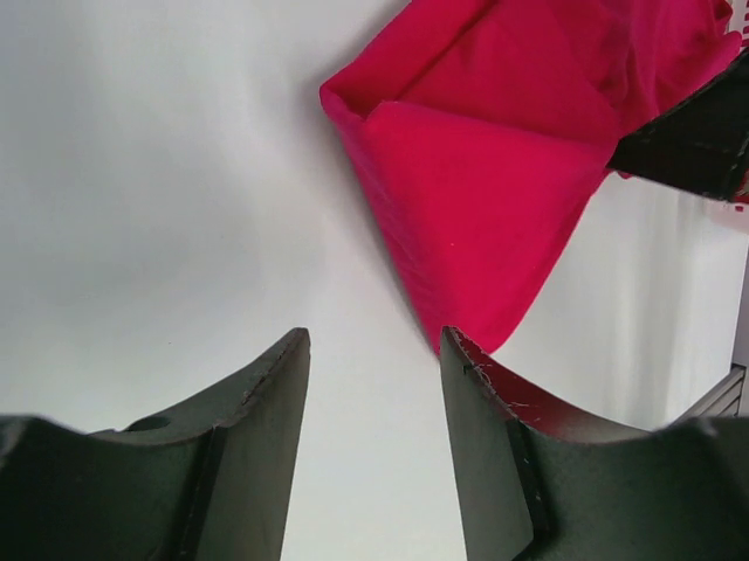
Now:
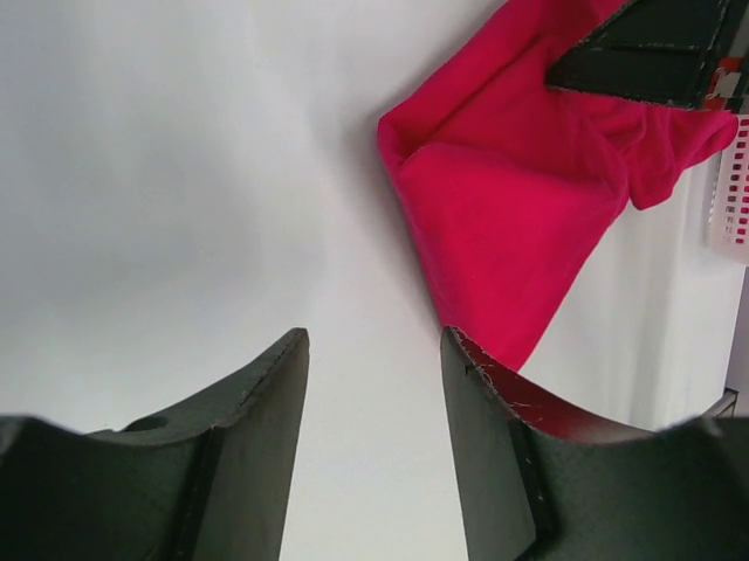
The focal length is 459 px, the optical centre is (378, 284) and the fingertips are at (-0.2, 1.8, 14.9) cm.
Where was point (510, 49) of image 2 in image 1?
[473, 4]
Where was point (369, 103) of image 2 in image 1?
[319, 59]
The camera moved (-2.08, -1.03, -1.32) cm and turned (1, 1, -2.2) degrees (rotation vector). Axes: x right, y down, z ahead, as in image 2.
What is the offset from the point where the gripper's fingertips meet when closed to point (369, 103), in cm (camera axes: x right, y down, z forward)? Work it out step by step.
Match in image 1: (319, 59)
Lens distortion: small
Without the rotation = (319, 59) rotated by (-1, -1, 2.2) degrees = (320, 66)
Shift in x = 320 - 369 = -49 px
Pixels from centre = 320 - 378 = -58 px
Depth = (focal length * move right - pixels from centre * move ahead) / shift = (459 * (-2.08) - (-58) * (-1.32)) / (-49) = (-954.72 - 76.56) / (-49) = -1031.28 / (-49) = 21.0 cm
Right of the camera = (x - centre x) * depth / focal length = (369 - 378) * 21.0 / 459 = -0.4 cm
Down from the camera = (y - centre y) * depth / focal length = (103 - 284) * 21.0 / 459 = -8.3 cm
From the fingertips = (right, down, depth) - fingertips = (-0.4, -8.3, 21.0) - (-0.2, 1.8, 14.9) = (-0.2, -10.1, 6.1) cm
Between the fingers? no
